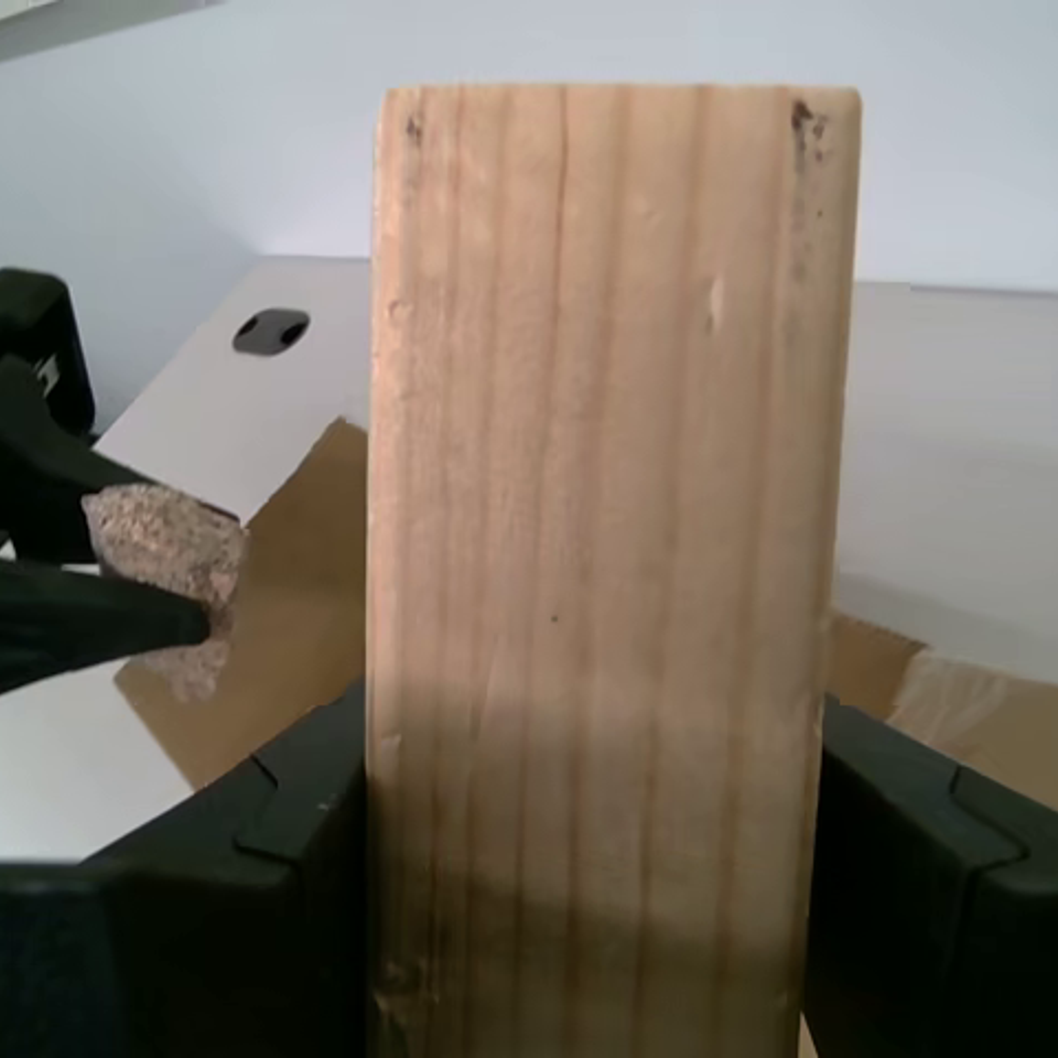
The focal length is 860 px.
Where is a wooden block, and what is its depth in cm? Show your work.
Pixel: (611, 265)
Opposite edges: (371, 568), (829, 576)
Size in the image = √((829 - 371)² + (576 - 568)²) = 458 px
Physical size ≈ 3.8 cm
Depth = focal length × physical size / size in the image = 860 × 3.8 / 458 = 7.1 cm
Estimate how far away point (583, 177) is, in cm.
6.6
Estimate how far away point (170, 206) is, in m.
0.917
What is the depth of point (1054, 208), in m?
0.456
